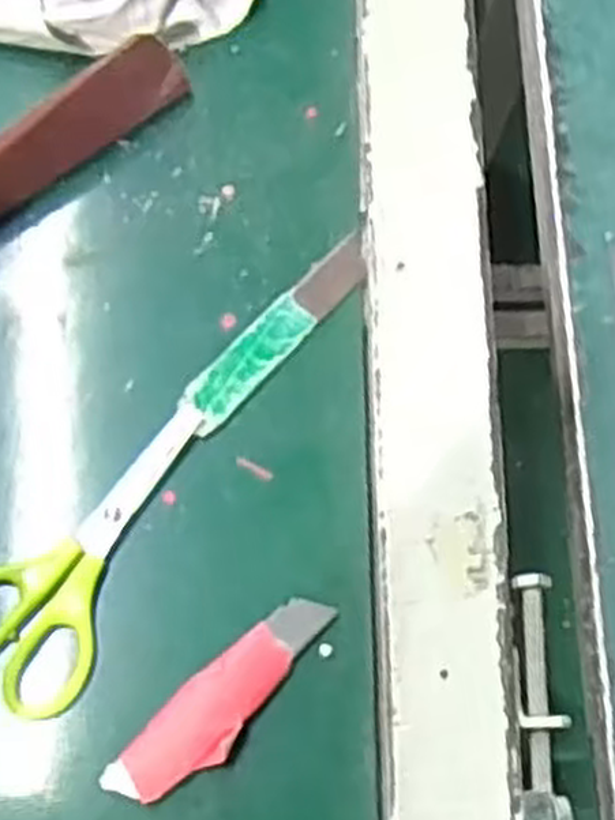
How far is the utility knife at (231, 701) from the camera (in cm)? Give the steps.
Opposite edges: (316, 601), (133, 800)
Actual span parallel to the image plane: about 9.9 cm
Apparent span = sqrt((316 - 133)^2 + (800 - 601)^2) = 270 px
Focal length: about 1090 px
Depth = focal length * actual span / apparent span = 1090 * 9.9 / 270 = 40.0 cm
